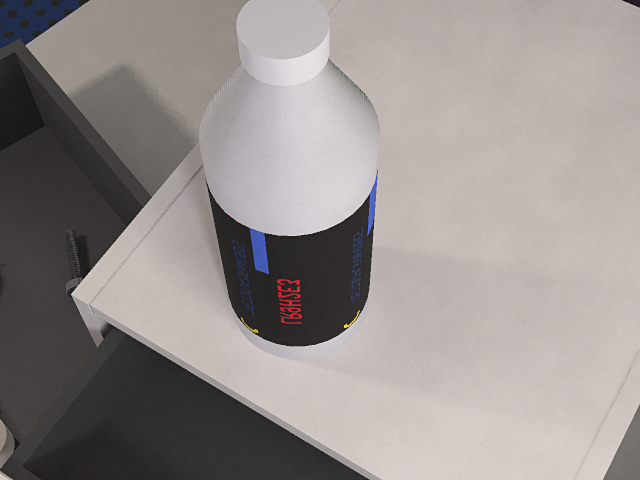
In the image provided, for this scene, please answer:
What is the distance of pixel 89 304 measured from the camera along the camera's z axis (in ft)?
1.588

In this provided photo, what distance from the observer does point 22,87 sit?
99.3cm

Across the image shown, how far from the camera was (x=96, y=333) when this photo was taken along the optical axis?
51.8 cm

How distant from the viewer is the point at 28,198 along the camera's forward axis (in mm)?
1008

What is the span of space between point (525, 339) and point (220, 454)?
0.566 ft

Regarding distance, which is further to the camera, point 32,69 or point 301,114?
point 32,69

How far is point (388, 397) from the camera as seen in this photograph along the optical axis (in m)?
0.458

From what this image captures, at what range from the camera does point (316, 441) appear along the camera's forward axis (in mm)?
449

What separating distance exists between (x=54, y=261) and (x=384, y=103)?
1.727 feet

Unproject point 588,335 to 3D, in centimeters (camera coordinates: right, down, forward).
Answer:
(12.8, 4.5, 47.3)

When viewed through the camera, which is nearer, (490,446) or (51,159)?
(490,446)

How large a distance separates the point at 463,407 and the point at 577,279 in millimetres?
90

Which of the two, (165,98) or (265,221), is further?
(165,98)

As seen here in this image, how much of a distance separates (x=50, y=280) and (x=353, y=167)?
2.186 ft

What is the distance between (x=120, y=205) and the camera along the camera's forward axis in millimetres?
950

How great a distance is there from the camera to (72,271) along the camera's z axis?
94.7cm

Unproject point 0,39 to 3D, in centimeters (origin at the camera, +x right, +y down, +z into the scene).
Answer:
(-67.3, -42.2, 209.5)
